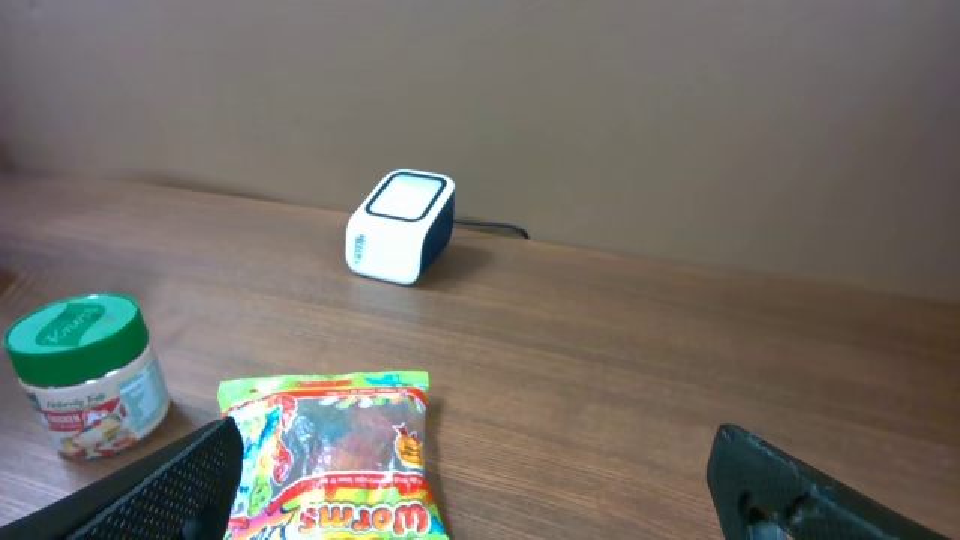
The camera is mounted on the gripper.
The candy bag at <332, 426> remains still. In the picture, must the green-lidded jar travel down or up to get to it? down
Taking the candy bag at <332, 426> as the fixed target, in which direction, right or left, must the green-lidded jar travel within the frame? right
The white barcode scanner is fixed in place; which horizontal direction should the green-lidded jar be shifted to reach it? right
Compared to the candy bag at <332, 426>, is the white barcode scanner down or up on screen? up
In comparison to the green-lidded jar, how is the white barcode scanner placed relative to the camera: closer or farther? farther
